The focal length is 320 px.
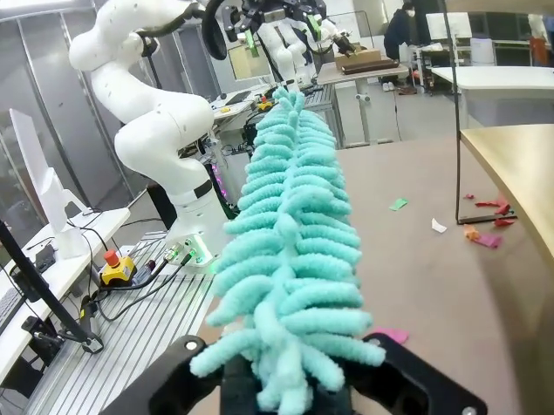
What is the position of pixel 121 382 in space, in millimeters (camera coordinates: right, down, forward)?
(-317, 354, 516)

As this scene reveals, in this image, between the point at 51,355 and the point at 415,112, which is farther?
the point at 415,112

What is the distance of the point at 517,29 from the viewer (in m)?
4.022

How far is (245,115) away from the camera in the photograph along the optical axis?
2.202 m

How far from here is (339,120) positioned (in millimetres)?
2374

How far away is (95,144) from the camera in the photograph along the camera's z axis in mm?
3373

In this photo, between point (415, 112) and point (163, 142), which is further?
point (415, 112)

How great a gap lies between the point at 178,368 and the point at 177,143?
2.099 ft

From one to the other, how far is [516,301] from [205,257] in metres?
0.672

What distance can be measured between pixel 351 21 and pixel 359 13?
0.217 meters

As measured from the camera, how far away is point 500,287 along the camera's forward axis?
1.087ft

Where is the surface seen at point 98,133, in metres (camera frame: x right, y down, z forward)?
(-2.222, -0.929, 3.409)

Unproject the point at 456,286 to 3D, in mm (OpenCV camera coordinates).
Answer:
(239, 104, 362)

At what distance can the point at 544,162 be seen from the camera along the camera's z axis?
0.262 meters

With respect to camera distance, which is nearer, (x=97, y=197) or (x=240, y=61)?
(x=240, y=61)

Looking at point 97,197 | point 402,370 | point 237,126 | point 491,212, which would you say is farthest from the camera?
point 97,197

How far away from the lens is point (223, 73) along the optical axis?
5.538 meters

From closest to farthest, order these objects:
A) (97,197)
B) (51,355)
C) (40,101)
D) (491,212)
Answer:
(491,212) < (51,355) < (40,101) < (97,197)

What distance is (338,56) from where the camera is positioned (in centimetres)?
215.4

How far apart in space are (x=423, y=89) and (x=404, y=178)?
15.218ft

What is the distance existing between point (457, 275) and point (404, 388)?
362 millimetres

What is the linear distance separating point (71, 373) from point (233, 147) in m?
2.020

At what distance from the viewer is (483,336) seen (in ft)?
0.938
